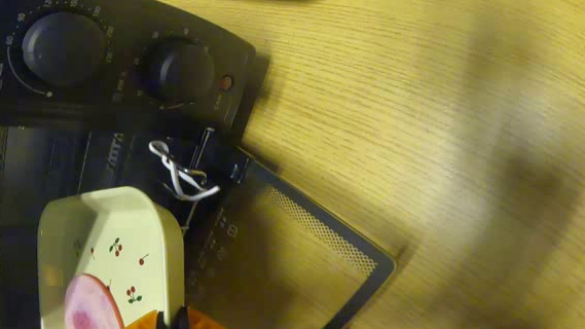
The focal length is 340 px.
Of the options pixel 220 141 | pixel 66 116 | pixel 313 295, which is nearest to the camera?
pixel 66 116

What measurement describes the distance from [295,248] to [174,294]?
0.207 feet

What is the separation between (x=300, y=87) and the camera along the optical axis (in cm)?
19.8

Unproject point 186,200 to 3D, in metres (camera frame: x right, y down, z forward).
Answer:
(-0.056, 0.022, 0.168)

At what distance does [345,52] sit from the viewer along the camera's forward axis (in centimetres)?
18.1

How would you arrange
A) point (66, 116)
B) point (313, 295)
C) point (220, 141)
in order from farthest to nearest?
point (220, 141), point (313, 295), point (66, 116)

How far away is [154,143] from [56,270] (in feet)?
0.431

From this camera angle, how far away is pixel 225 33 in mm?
167

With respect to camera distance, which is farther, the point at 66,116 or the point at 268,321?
the point at 268,321

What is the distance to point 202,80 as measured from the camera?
0.151m

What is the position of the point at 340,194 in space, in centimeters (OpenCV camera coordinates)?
(2.8, 1.8, 18.3)

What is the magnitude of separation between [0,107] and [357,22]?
18.9cm

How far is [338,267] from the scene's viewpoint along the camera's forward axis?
0.141m

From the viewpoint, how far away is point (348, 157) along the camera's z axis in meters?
0.182

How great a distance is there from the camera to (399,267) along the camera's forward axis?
16.2cm

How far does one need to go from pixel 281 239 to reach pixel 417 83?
0.114 m

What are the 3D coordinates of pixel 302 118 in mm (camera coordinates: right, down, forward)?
(7, -31, 197)

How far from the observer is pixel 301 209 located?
0.155 metres

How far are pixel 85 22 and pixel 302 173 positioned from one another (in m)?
0.146

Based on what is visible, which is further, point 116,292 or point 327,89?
point 327,89

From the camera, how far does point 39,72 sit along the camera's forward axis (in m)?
0.092

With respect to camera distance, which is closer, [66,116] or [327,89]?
[66,116]
